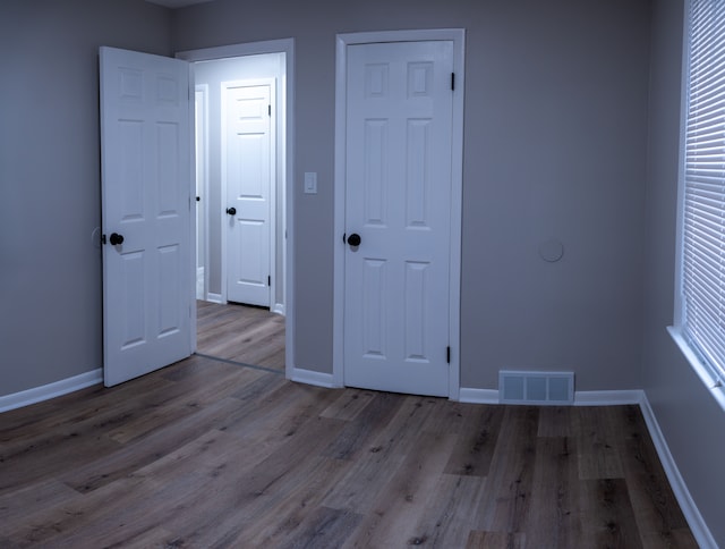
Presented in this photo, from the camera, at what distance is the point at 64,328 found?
399 centimetres

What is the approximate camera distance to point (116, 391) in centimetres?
406

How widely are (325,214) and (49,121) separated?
63.3 inches

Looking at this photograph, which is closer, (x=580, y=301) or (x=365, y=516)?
(x=365, y=516)

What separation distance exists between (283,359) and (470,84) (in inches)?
86.5

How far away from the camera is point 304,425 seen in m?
3.57

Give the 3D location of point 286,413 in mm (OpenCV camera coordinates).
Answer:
(-414, 751, 3754)

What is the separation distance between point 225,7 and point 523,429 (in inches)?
121

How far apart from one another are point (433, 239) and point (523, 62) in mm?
1064

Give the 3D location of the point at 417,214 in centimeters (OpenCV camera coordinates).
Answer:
(31, -34, 393)

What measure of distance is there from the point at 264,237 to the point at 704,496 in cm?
444

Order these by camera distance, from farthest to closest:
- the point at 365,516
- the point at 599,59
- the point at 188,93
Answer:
1. the point at 188,93
2. the point at 599,59
3. the point at 365,516

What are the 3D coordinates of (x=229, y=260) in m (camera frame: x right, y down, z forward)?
(-1.24, -0.13, 6.46)

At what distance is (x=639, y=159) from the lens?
368cm

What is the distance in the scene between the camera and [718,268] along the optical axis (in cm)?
236

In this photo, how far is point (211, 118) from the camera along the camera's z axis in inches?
251

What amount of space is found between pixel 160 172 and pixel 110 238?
569 mm

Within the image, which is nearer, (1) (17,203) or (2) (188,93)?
(1) (17,203)

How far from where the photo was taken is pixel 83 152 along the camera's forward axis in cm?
401

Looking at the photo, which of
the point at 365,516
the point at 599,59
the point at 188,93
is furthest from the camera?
the point at 188,93

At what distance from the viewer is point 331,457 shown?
126 inches

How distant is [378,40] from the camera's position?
3879 mm
